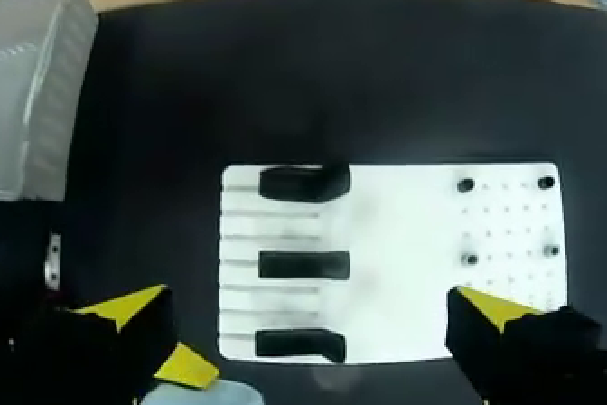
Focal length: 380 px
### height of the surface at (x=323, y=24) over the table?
approximately 0 millimetres

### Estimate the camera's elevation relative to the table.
approximately 303 millimetres

